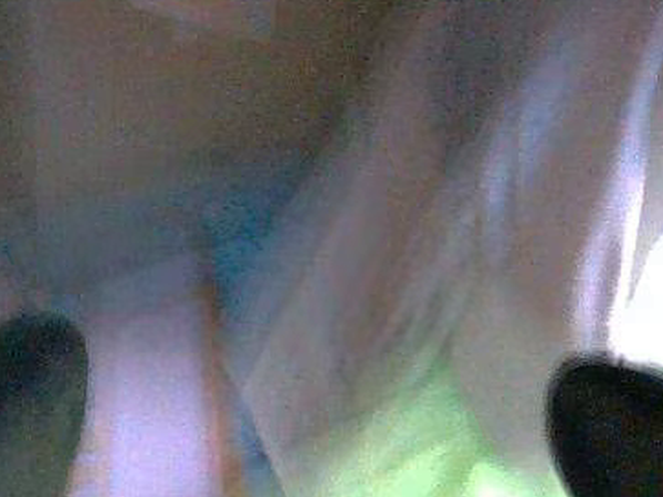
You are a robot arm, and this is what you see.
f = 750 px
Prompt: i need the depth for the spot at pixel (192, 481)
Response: The spot at pixel (192, 481) sits about 453 millimetres away.

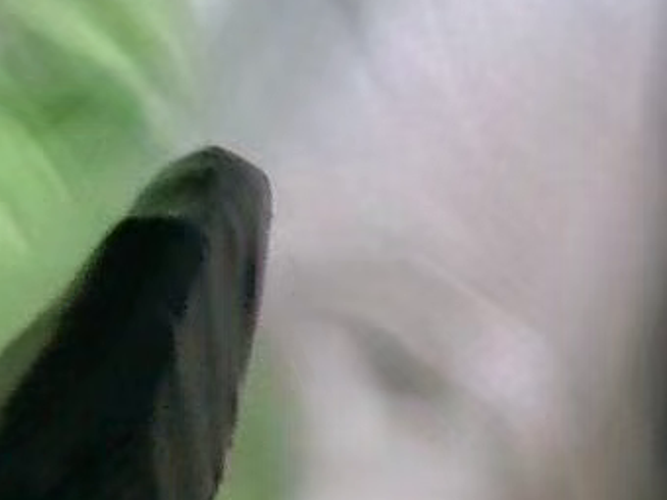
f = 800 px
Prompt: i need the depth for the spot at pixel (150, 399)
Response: The spot at pixel (150, 399) sits about 65 millimetres away.

